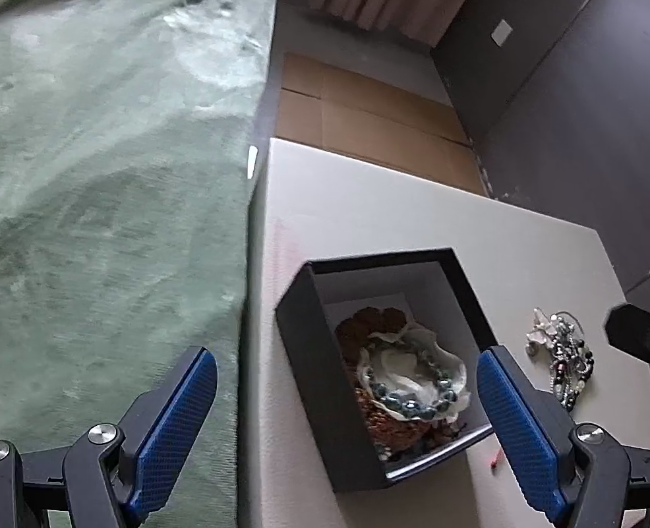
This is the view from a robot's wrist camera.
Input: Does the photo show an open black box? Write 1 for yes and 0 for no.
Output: 1
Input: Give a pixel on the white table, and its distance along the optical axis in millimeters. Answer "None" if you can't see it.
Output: (407, 205), 340mm
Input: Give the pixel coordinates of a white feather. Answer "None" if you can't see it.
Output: None
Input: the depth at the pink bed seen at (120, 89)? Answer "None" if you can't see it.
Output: None
